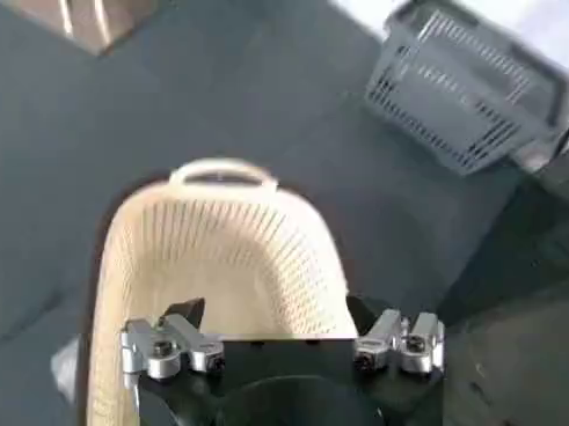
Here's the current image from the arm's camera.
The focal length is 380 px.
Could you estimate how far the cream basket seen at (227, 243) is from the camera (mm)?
612 mm from the camera.
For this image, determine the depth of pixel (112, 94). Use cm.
80.0 cm.
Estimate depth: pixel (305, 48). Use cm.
It's about 113.9 cm away.
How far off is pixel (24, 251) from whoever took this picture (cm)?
Depth: 58.0 cm.
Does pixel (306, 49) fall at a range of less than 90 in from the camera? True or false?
true
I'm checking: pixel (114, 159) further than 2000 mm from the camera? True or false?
false
